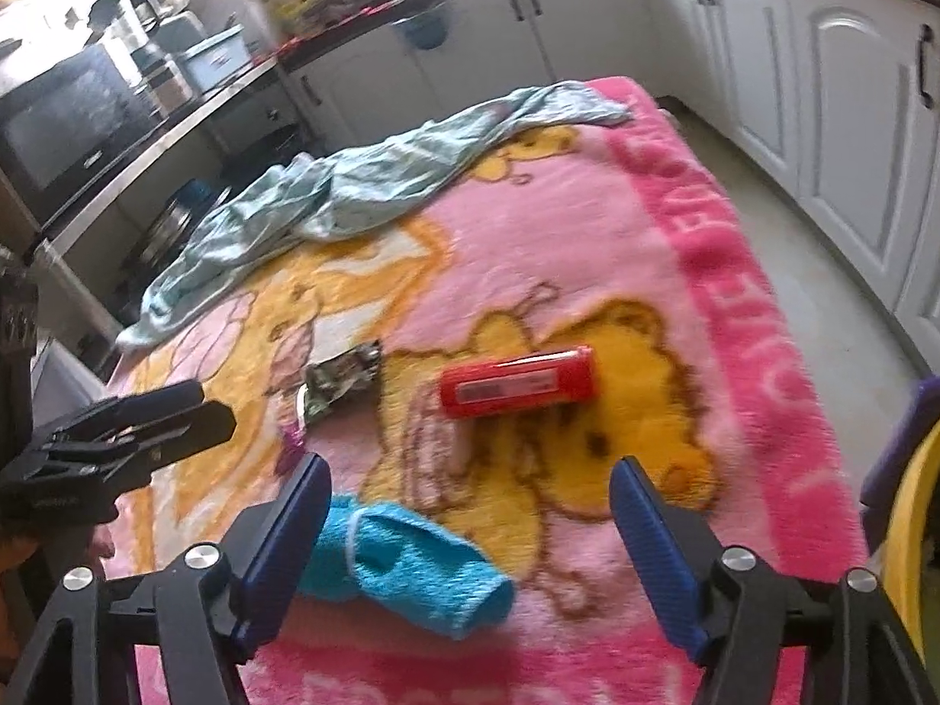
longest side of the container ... 3.5 inches.
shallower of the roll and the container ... The roll.
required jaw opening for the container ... 1.1 inches.
